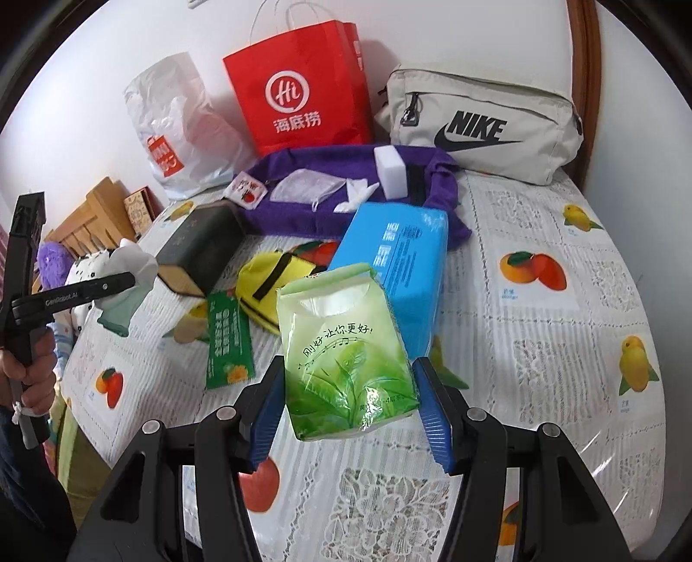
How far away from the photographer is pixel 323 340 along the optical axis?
0.367ft

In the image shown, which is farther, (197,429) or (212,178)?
(212,178)

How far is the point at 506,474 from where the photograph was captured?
0.157ft

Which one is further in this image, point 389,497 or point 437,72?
point 437,72

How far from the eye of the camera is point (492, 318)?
21.5cm

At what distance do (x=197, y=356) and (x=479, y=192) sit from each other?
1.376 feet

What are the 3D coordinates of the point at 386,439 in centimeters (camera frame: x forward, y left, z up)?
(17.1, -2.5, -10.4)

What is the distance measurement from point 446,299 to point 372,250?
0.087 meters

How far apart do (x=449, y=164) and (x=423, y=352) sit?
0.993 ft

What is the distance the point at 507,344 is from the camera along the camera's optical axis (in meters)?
0.198

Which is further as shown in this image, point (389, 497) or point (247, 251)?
point (247, 251)

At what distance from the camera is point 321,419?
98mm

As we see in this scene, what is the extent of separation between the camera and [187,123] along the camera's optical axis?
0.354 meters

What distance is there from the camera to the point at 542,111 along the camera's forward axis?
0.859 ft

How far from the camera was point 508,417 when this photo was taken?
0.160 metres

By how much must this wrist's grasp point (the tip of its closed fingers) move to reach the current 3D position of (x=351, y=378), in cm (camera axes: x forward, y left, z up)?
(-2.5, 0.1, 0.3)

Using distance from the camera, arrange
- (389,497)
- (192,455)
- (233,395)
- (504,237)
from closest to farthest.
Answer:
1. (192,455)
2. (389,497)
3. (233,395)
4. (504,237)

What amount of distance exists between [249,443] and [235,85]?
562 millimetres

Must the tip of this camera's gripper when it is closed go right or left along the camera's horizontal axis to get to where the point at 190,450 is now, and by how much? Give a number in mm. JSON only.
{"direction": "left", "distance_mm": 51}

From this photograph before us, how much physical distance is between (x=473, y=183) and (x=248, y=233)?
34.3 cm

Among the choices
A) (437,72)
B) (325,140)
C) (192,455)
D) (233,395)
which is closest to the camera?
(192,455)

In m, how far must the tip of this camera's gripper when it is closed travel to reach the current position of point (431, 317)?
0.070

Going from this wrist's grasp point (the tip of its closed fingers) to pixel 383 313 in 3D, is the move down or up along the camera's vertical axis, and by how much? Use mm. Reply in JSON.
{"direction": "up", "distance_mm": 28}

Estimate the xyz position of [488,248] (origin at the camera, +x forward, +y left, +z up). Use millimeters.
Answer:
(265, -153, 51)

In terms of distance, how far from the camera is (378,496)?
0.144 m

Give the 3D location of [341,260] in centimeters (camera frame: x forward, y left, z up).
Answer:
(21.4, 0.8, 2.7)

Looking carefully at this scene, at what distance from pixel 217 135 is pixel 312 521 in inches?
23.85
